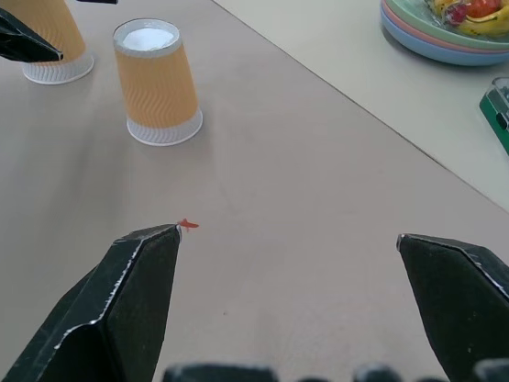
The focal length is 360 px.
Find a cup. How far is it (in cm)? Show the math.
Pixel: (163, 114)
Edge pixels: (148, 18), (168, 145)
Size in the image = √((168 − 148)² + (145 − 18)²) = 129 px
True size ≈ 10.5 cm
Depth = focal length × true size ÷ size in the image = 360 × 10.5 ÷ 129 = 29.3 cm
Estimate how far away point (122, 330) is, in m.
0.062
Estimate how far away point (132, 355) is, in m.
0.066
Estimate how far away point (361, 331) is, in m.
0.234
